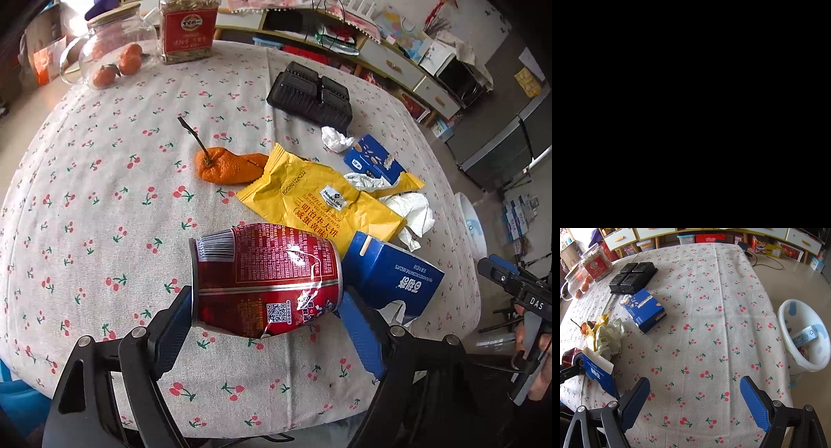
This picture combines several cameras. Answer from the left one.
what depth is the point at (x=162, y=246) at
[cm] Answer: 14.1 centimetres.
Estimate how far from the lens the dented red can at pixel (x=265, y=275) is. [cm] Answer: 10.2 centimetres.
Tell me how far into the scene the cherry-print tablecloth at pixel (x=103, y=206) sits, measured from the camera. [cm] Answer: 13.7 centimetres.
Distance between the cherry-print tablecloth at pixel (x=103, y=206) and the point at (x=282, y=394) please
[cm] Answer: 20.6 centimetres.
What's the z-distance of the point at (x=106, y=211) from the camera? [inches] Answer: 5.4 inches.
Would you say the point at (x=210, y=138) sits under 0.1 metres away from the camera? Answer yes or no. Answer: No.
